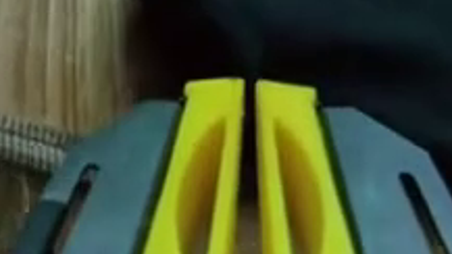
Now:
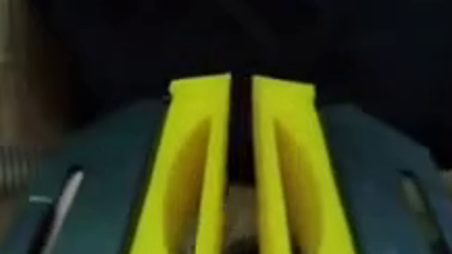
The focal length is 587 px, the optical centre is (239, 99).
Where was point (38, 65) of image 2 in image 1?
[155, 91]
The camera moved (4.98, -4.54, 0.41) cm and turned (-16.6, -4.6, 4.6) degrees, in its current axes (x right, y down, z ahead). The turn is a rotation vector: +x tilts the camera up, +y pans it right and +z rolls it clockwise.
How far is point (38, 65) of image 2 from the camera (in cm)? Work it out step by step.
In image 1: (155, 91)
Lens distortion: too large to triangulate
Depth by eye: about 18.2 cm
